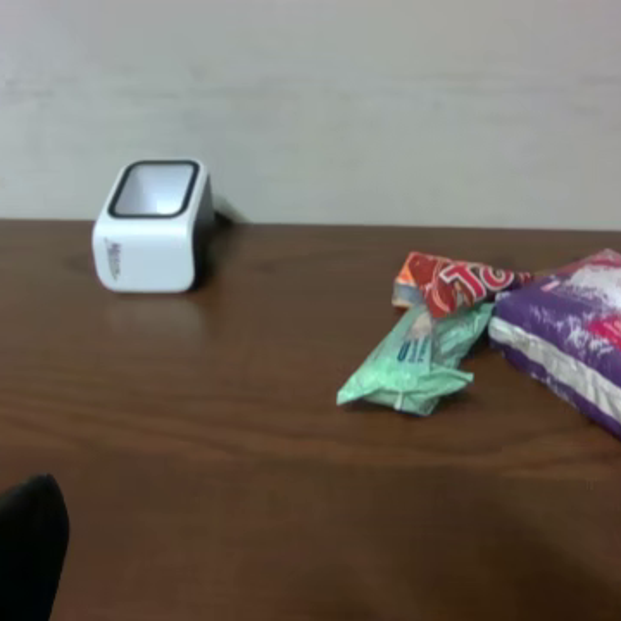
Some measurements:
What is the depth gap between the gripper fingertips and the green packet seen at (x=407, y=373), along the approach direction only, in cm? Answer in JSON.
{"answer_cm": 22.2}
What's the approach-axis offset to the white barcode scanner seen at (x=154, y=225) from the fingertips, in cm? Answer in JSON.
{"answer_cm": 39.2}
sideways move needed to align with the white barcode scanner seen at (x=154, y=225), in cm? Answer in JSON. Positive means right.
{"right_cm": -15.4}
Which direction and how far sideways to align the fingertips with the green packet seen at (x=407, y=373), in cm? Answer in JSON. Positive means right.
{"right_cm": 4.5}
